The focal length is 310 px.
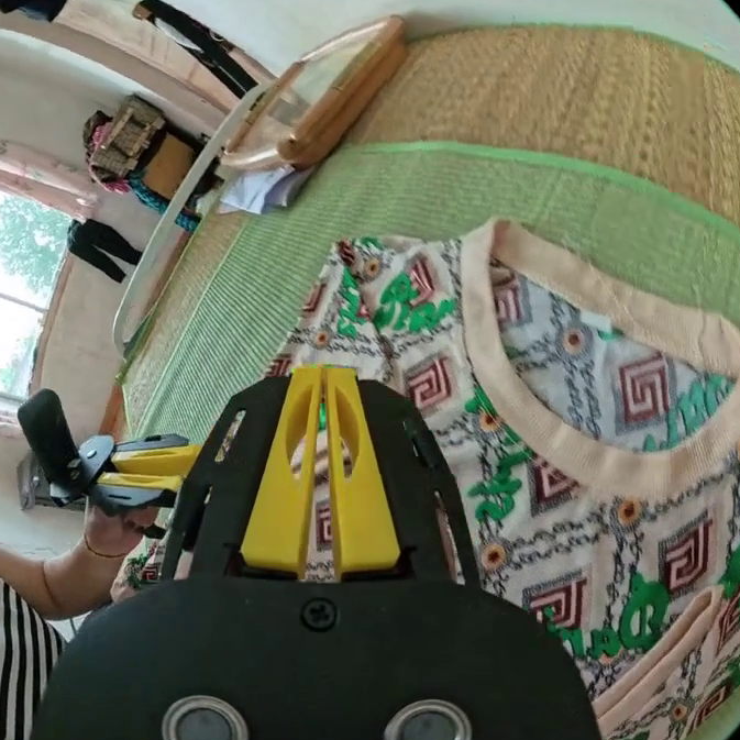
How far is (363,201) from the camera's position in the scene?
0.36 metres

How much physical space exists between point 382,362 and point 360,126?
404 millimetres

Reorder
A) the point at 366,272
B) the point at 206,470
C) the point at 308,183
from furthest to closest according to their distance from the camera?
the point at 308,183 > the point at 366,272 > the point at 206,470

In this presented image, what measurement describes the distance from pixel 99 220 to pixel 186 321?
236.5 centimetres

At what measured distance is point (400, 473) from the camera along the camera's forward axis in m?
0.08

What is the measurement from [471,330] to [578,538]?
165mm

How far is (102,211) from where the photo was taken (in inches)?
66.73

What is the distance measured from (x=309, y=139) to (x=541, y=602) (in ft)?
1.92

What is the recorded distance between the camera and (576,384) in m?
0.18

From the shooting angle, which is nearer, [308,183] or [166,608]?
[166,608]

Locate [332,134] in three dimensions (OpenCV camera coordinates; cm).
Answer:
(-4.6, -37.4, 40.9)

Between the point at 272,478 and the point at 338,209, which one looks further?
the point at 338,209

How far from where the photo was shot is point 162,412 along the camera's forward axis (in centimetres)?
55.5

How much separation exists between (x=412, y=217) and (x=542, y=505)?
28.3 cm

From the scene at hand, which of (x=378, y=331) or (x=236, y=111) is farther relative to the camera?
(x=236, y=111)

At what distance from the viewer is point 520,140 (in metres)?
0.24

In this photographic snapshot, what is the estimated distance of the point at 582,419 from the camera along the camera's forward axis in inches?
6.99

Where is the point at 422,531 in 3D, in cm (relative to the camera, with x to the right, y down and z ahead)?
(1.3, 3.7, 6.5)

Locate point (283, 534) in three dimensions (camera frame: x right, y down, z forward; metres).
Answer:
(-0.018, 0.036, 0.060)

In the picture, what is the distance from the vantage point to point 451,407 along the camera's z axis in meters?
0.23

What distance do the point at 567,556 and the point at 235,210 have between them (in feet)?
2.56

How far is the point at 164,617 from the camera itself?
3.5 centimetres

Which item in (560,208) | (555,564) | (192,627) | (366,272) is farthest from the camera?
(366,272)
